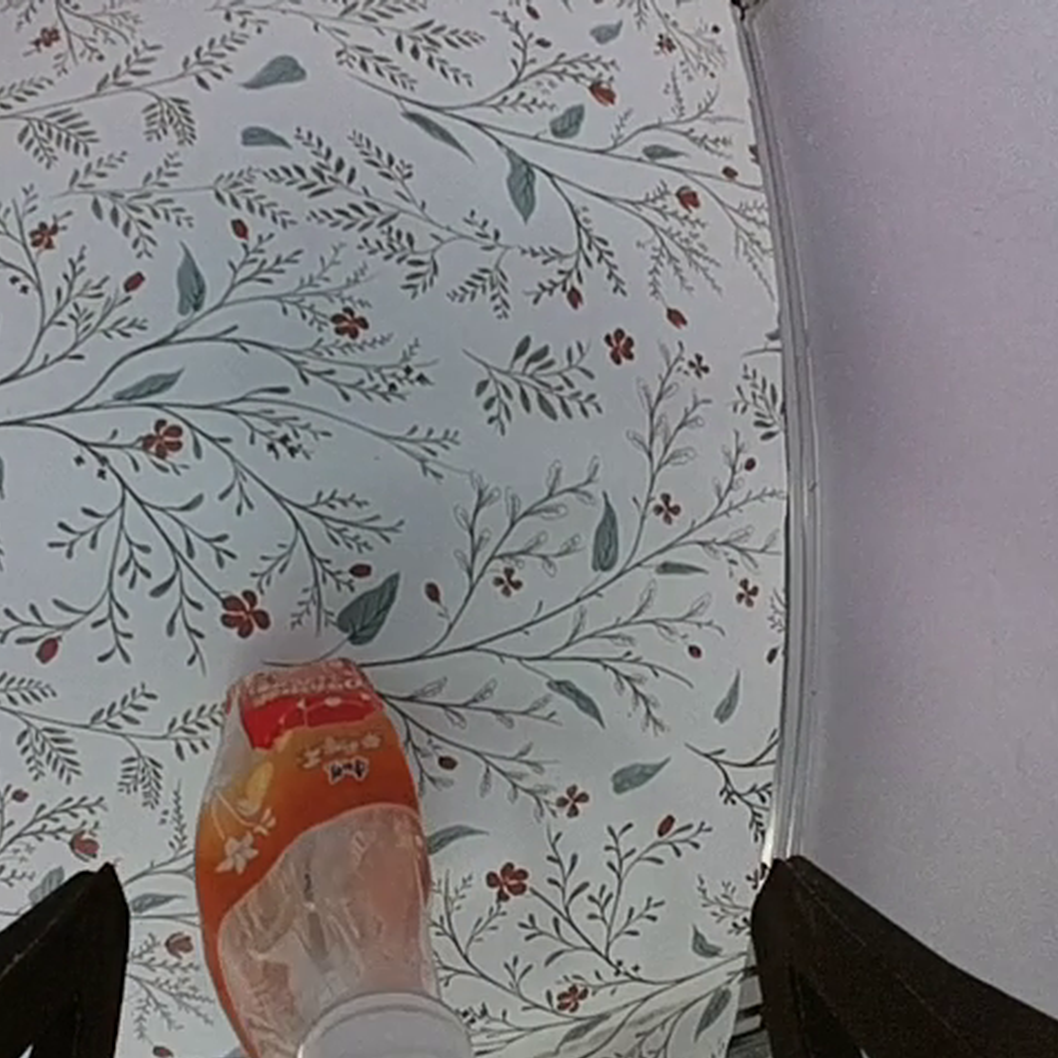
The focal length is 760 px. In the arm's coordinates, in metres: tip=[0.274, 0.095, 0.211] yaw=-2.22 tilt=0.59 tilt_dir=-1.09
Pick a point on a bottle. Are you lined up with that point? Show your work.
Bottle: at (310, 850)
Spot straight below the gripper: (356, 801)
Gap right in the image ≈ -0.011 m
Gap up in the image ≈ -0.009 m
Image right, in the arm's axes = (cos(yaw), sin(yaw)) = (cos(-2.22), sin(-2.22)) = (-0.605, -0.797)
Image up, in the arm's axes = (-sin(yaw), cos(yaw)) = (0.797, -0.605)
Move = gap right × image right + gap up × image up = -0.011 × (-0.605, -0.797) + (-0.009) × (0.797, -0.605) = (-0.001, 0.014) m
New position = tip + move = (0.274, 0.095) + (-0.001, 0.014) = (0.273, 0.109) m
Length of the move = √((-0.001)² + 0.014²) = 0.014 m
Lined up (within 0.02 m)? 0.014 < 0.02, so yes
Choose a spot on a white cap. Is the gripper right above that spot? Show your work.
White cap: at (378, 1027)
Spot straight below the gripper: (356, 801)
Gap right in the image ≈ -0.004 m
Gap up in the image ≈ -0.036 m
Image right, in the arm's axes = (cos(yaw), sin(yaw)) = (cos(-2.22), sin(-2.22)) = (-0.605, -0.797)
Image up, in the arm's axes = (-sin(yaw), cos(yaw)) = (0.797, -0.605)
Move = gap right × image right + gap up × image up = -0.004 × (-0.605, -0.797) + (-0.036) × (0.797, -0.605) = (-0.026, 0.025) m
New position = tip + move = (0.274, 0.095) + (-0.026, 0.025) = (0.248, 0.120) m
Length of the move = √((-0.026)² + 0.025²) = 0.036 m
Lined up (within 0.02 m)? 0.036 ≥ 0.02, so no
